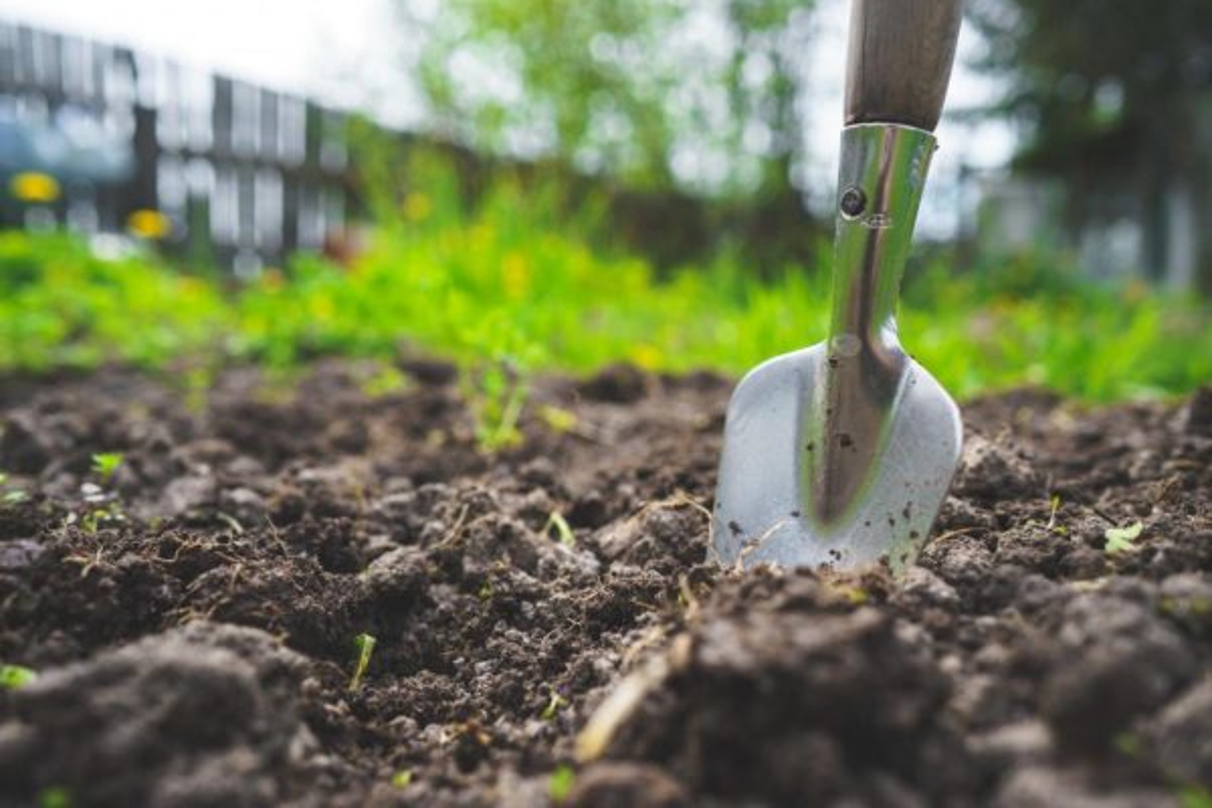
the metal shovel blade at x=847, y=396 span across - 73 mm
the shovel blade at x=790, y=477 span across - 79 mm
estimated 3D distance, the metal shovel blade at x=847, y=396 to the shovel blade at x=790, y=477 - 33 mm
